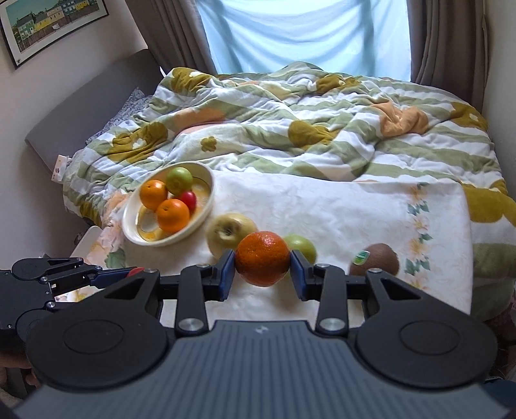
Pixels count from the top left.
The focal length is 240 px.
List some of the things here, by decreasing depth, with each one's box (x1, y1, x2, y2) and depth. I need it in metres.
1. patterned pillow: [85, 88, 152, 145], 1.290 m
2. gray curtain: [126, 0, 216, 74], 1.196 m
3. gray headboard: [25, 49, 163, 171], 0.953 m
4. patterned duvet: [64, 62, 516, 317], 0.882 m
5. white bowl: [122, 161, 215, 247], 0.446 m
6. green apple: [165, 167, 193, 196], 0.411 m
7. small red fruit: [178, 191, 197, 212], 0.396 m
8. green apple: [206, 213, 258, 258], 0.300 m
9. green apple: [283, 234, 317, 265], 0.275 m

